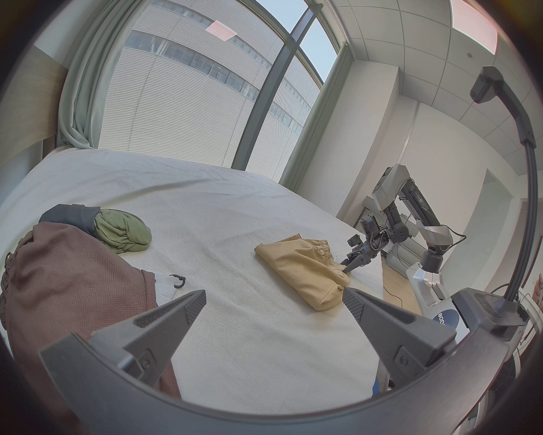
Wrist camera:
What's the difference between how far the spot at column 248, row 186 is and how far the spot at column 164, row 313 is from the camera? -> approximately 908 mm
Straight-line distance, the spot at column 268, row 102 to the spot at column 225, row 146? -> approximately 652 mm
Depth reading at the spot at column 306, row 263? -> approximately 333 mm
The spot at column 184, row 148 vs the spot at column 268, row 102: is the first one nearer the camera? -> yes
